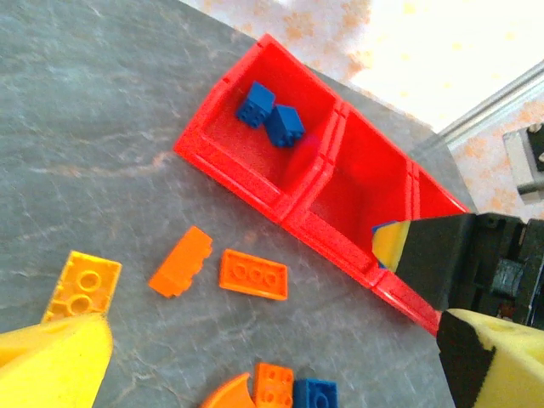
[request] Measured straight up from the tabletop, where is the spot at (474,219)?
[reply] Its height is 181 millimeters.
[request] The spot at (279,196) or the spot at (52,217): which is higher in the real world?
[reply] It's the spot at (279,196).
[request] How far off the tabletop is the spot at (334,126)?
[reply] Its height is 78 millimeters.
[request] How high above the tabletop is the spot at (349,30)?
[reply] Its height is 72 millimeters.
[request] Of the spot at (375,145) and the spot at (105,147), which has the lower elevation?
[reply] It's the spot at (105,147).
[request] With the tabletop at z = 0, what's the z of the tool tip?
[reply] I'd estimate 174 millimeters.
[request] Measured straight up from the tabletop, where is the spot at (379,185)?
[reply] Its height is 35 millimeters.
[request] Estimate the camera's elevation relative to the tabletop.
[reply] It's 255 millimeters up.
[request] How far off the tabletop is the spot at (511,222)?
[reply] It's 196 millimeters up.
